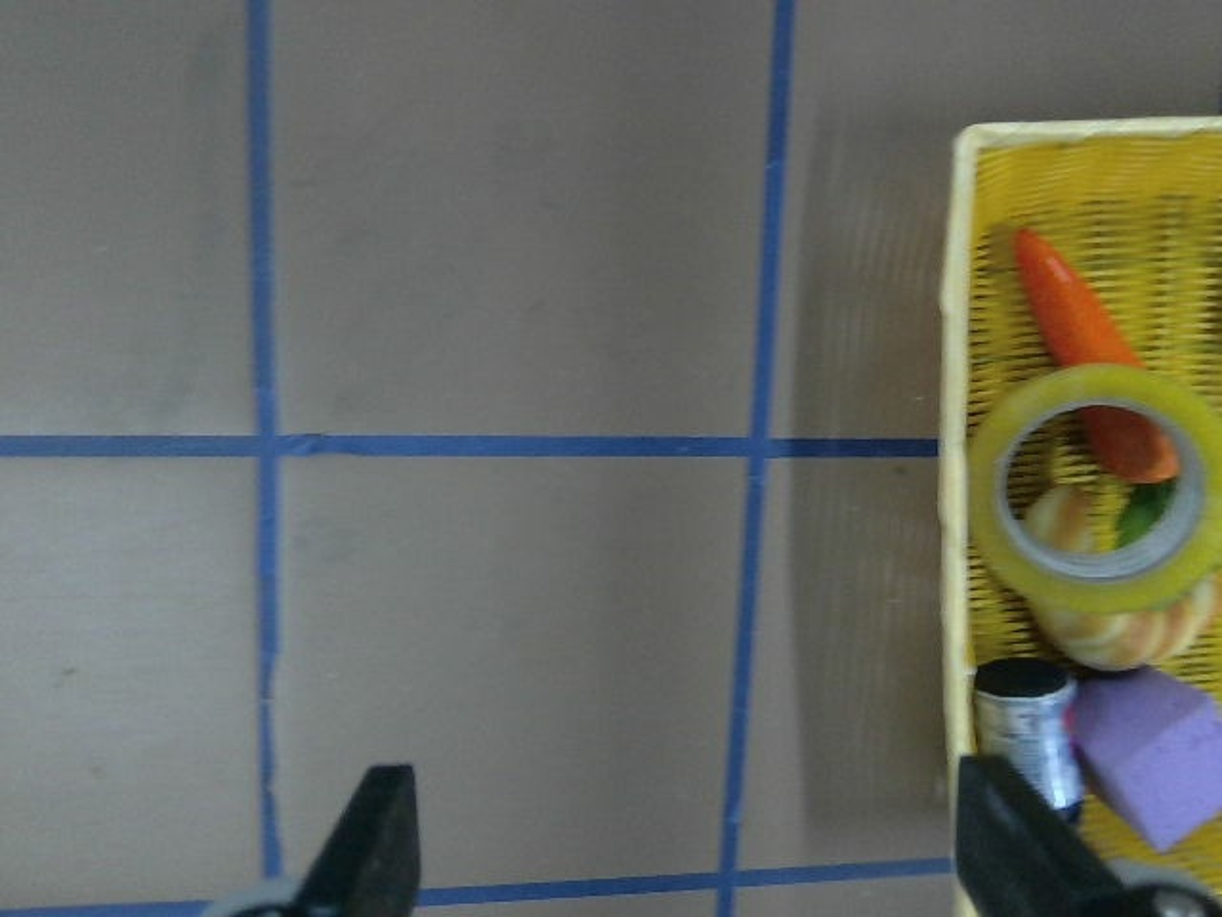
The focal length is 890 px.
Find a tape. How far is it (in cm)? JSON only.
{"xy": [1152, 572], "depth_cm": 38.9}
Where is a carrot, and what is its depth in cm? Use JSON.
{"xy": [1131, 444], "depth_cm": 42.8}
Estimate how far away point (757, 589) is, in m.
0.460
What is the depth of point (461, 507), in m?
0.434
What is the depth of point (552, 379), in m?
0.429
